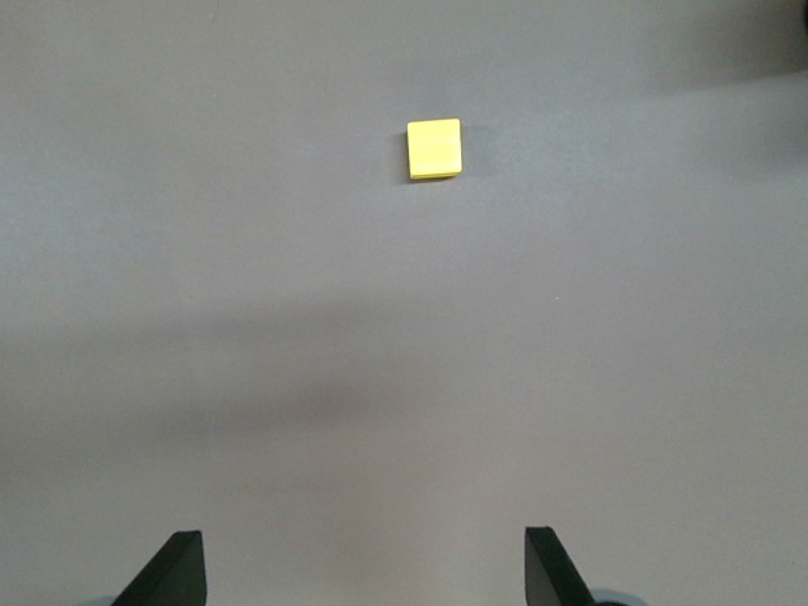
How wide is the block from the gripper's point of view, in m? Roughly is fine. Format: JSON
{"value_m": 0.05}
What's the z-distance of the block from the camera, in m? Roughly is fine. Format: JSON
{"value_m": 0.52}
